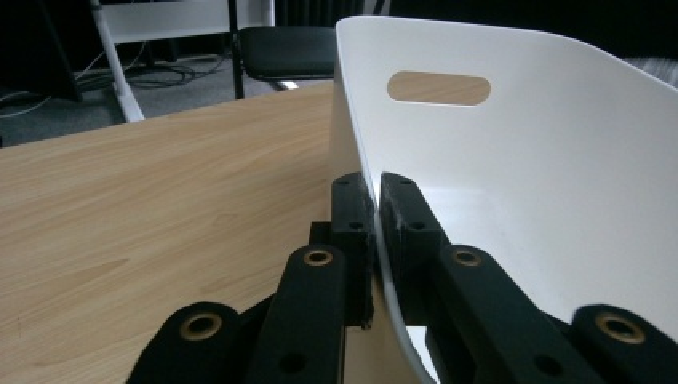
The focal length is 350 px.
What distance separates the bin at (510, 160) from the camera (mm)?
around 301mm
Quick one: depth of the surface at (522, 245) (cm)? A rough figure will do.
around 28cm
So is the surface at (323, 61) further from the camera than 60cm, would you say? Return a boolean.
true
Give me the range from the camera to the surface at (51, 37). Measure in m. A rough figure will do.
around 1.19m
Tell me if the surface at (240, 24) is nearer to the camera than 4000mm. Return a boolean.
true
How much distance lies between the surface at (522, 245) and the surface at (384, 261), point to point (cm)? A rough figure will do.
around 24cm
